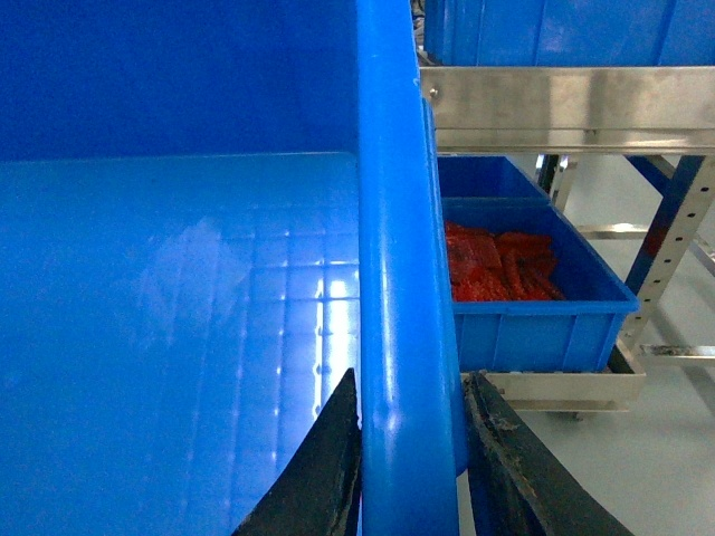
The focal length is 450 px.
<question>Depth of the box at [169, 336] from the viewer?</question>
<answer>As far as I can tell, the box at [169, 336] is 254 mm from the camera.</answer>
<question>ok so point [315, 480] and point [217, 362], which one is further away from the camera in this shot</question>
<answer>Out of point [315, 480] and point [217, 362], the one further from the camera is point [217, 362].</answer>
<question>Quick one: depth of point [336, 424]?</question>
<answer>The camera sees point [336, 424] at a depth of 75 mm.</answer>
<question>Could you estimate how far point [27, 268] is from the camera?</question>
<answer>The z-distance from the camera to point [27, 268] is 274 mm.</answer>
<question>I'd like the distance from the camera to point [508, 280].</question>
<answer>The distance between the lens and point [508, 280] is 937 mm.</answer>
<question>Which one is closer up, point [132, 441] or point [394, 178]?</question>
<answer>Of point [132, 441] and point [394, 178], nearest the camera position is point [394, 178].</answer>
